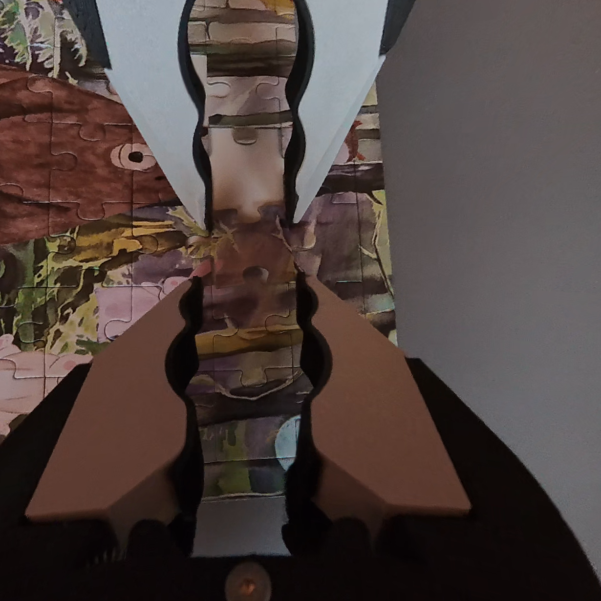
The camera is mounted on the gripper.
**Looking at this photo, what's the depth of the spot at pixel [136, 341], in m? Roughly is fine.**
It's roughly 0.10m from the lens.

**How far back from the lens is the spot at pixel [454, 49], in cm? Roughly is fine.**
I'd say 20cm.

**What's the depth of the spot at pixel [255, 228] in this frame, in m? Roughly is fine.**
The depth is 0.16m.

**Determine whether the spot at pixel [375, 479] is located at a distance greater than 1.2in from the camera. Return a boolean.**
True

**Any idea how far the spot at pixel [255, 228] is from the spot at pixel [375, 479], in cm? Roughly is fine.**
They're about 12cm apart.

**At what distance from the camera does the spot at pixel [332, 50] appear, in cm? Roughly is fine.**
About 11cm from the camera.

